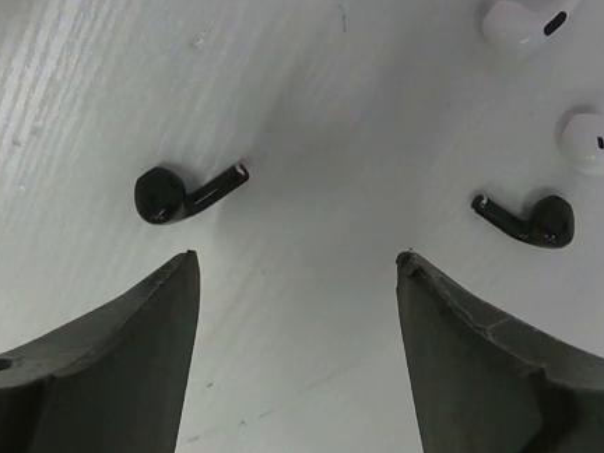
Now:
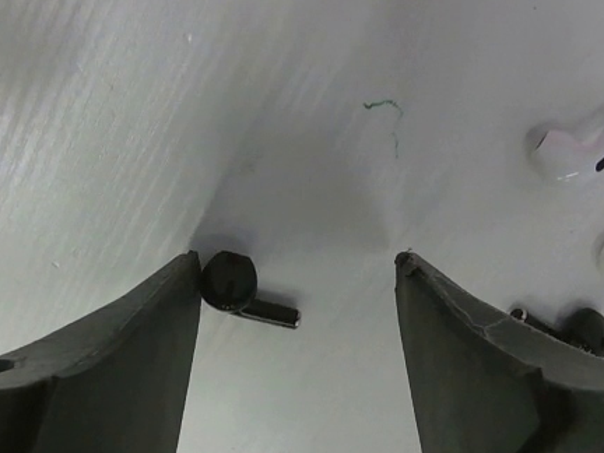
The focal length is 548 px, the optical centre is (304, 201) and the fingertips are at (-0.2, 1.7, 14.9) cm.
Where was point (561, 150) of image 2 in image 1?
[512, 18]
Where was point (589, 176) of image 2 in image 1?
[539, 42]
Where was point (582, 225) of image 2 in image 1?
[542, 105]
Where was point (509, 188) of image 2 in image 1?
[462, 64]
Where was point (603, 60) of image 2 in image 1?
out of view
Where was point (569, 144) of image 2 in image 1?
[519, 11]
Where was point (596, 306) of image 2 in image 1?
[561, 193]
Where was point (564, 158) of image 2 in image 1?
[515, 27]
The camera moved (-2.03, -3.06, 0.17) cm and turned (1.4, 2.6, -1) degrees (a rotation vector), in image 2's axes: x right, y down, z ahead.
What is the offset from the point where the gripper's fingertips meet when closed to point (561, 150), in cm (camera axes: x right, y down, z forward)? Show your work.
Same point in image 1: (512, 18)
Lens distortion: small
Corrected for the turn = (512, 18) rotated by (-1.4, -2.6, 1) degrees = (485, 39)
Parallax in y = 39 - 150 = -111 px
Pixels from centre = 39 - 201 = -162 px
Depth = (focal length × move down - pixels from centre × move ahead) / parallax = (548 × (-3.06) - (-162) × 0.17) / (-111) = (-1676.88 - (-27.54)) / (-111) = -1649.34 / (-111) = 14.9 cm
Right of the camera = (x - centre x) × depth / focal length = (561 - 304) × 14.9 / 548 = 7.0 cm
Down from the camera = (y - centre y) × depth / focal length = (150 - 201) × 14.9 / 548 = -1.4 cm
From the fingertips = (right, down, depth) - fingertips = (7.0, -1.4, 14.9) - (-0.2, 1.7, 14.9) = (7.2, -3.1, 0.0) cm
If I closed now, would that point be between the fingertips? no
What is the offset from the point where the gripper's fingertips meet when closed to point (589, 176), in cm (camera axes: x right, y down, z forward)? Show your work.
Same point in image 1: (539, 42)
Lens distortion: small
Corrected for the turn = (539, 42) rotated by (-1.4, -2.6, 1) degrees = (511, 63)
Parallax in y = 63 - 176 = -113 px
Pixels from centre = 63 - 201 = -138 px
Depth = (focal length × move down - pixels from centre × move ahead) / parallax = (548 × (-3.06) - (-138) × 0.17) / (-113) = (-1676.88 - (-23.46)) / (-113) = -1653.42 / (-113) = 14.6 cm
Right of the camera = (x - centre x) × depth / focal length = (589 - 304) × 14.6 / 548 = 7.6 cm
Down from the camera = (y - centre y) × depth / focal length = (176 - 201) × 14.6 / 548 = -0.7 cm
From the fingertips = (right, down, depth) - fingertips = (7.6, -0.7, 14.6) - (-0.2, 1.7, 14.9) = (7.8, -2.4, -0.3) cm
If I closed now, would that point be between the fingertips? no
